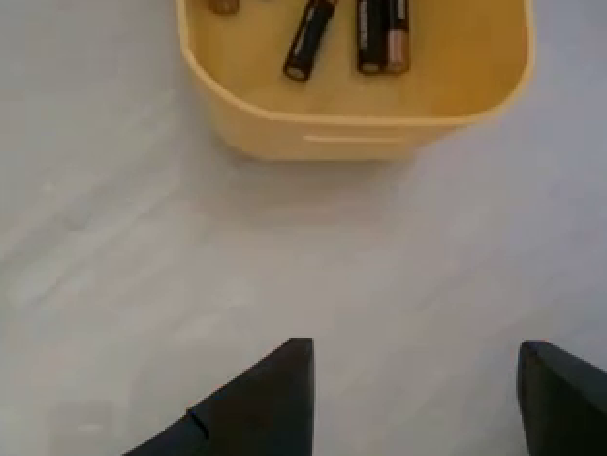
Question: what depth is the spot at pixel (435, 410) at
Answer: 22 centimeters.

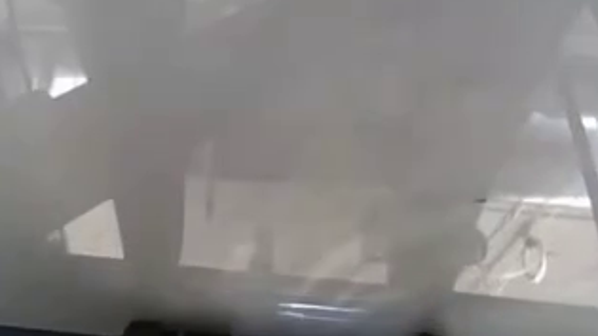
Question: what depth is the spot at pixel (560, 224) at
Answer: 8 centimeters.

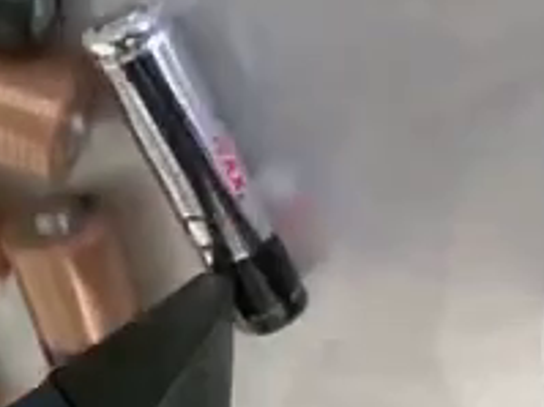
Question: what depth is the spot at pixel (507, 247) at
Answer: 11 centimeters.

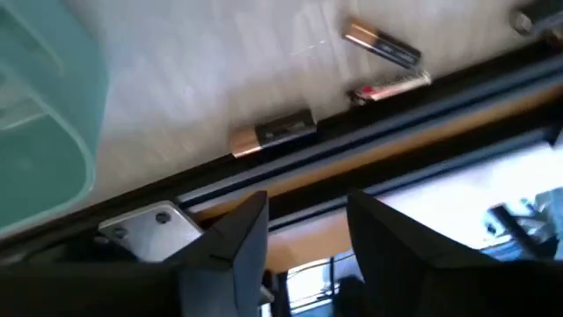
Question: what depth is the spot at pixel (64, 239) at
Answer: 18 centimeters.

